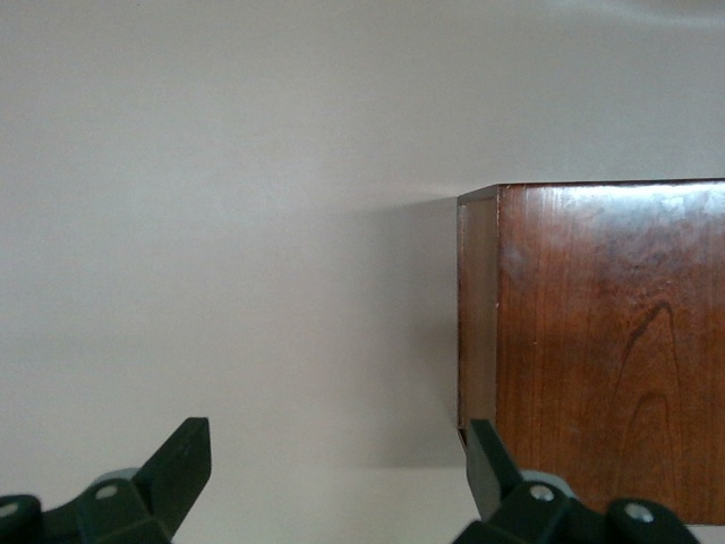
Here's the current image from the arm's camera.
**Question:** Where along the depth axis is the dark mahogany box at <612, 353>, counting from the camera? Use mm.
**Answer:** 420 mm

**Question:** From where this photo was taken, how far away is the point at <544, 105>? Use mm.
**Answer:** 596 mm

**Question:** The point at <438, 70> or the point at <563, 226>: which one is nearer the camera?
**Answer:** The point at <563, 226>

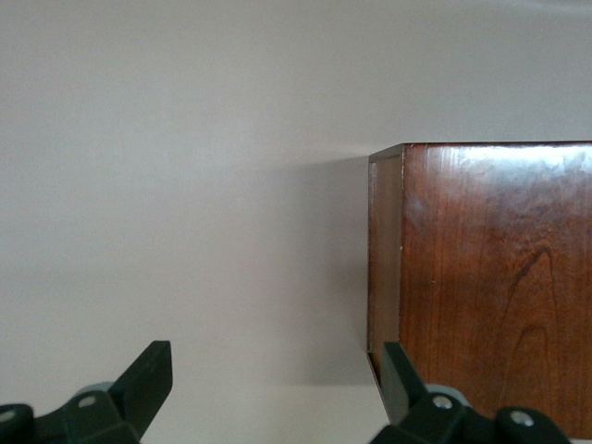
**Question:** Where along the depth axis is the dark wooden box at <490, 278>, counting from the camera? Use mm.
**Answer:** 396 mm

**Question:** From where this photo was taken, how far away is the point at <127, 312>? Use mm.
**Answer:** 632 mm

**Question:** The point at <251, 282> or the point at <542, 388>: which one is nearer the camera?
**Answer:** The point at <542, 388>

